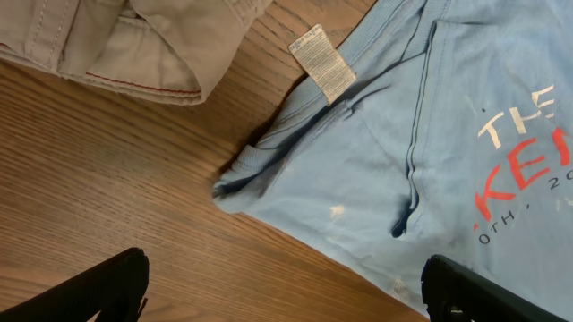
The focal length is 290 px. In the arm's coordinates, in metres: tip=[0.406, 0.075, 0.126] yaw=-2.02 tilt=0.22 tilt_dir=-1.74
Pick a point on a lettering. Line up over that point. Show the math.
Lettering: pixel (516, 165)
Going straight down, the gripper lands at: (248, 139)
Error right in the image ~ 0.252 m
Error up in the image ~ -0.041 m
Image right, in the arm's axes = (cos(yaw), sin(yaw)) = (cos(-2.02), sin(-2.02)) = (-0.434, -0.901)
Image up, in the arm's axes = (-sin(yaw), cos(yaw)) = (0.901, -0.434)
Move = error right * image right + error up * image up = 0.252 * (-0.434, -0.901) + (-0.041) * (0.901, -0.434) = (-0.146, -0.209) m
Goal = tip + move = (0.406, 0.075) + (-0.146, -0.209) = (0.260, -0.134) m
Length of the move = sqrt((-0.146)**2 + (-0.209)**2) = 0.255 m
Lined up already (within 0.02 m)? 0.255 >= 0.02, so no
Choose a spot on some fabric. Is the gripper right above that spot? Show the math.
Fabric: pixel (414, 173)
Going straight down, the gripper lands at: (248, 139)
Error right in the image ~ 0.139 m
Error up in the image ~ -0.036 m
Image right, in the arm's axes = (cos(yaw), sin(yaw)) = (cos(-2.02), sin(-2.02)) = (-0.434, -0.901)
Image up, in the arm's axes = (-sin(yaw), cos(yaw)) = (0.901, -0.434)
Move = error right * image right + error up * image up = 0.139 * (-0.434, -0.901) + (-0.036) * (0.901, -0.434) = (-0.093, -0.110) m
Goal = tip + move = (0.406, 0.075) + (-0.093, -0.110) = (0.313, -0.035) m
Length of the move = sqrt((-0.093)**2 + (-0.110)**2) = 0.144 m
Lined up (within 0.02 m)? 0.144 >= 0.02, so no
